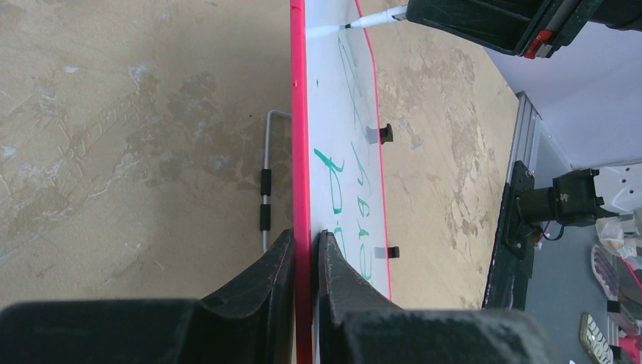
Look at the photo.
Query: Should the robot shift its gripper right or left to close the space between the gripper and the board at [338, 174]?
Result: Right
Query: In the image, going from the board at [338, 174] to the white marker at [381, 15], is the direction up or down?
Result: Up
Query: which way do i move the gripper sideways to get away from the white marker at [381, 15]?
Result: Left
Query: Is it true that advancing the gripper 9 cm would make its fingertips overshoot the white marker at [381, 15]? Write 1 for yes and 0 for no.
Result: 0
